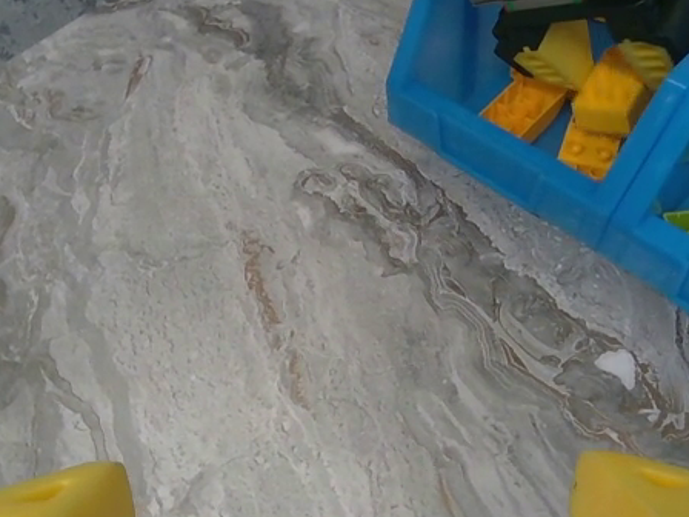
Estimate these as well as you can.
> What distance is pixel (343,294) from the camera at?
~35.0 cm.
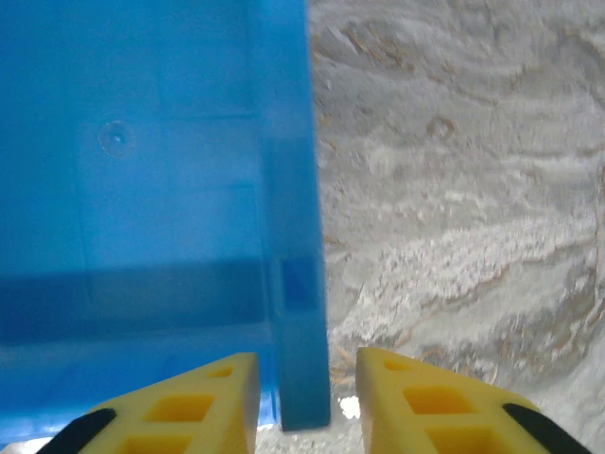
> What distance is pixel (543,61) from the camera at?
~19.2 cm.
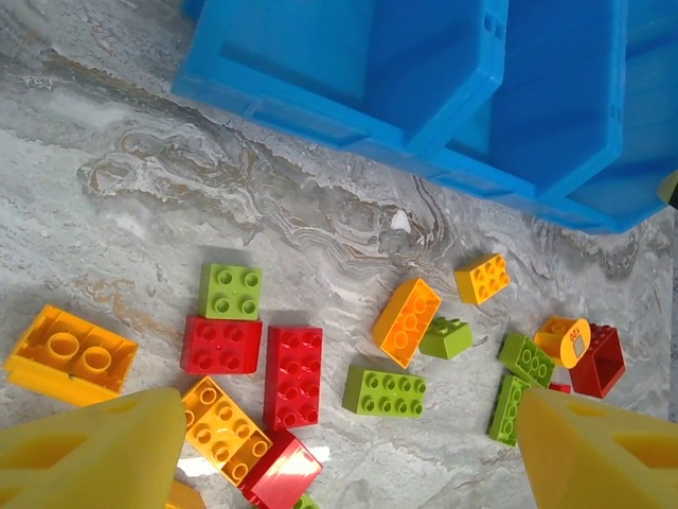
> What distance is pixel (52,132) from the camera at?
~21.3 cm.
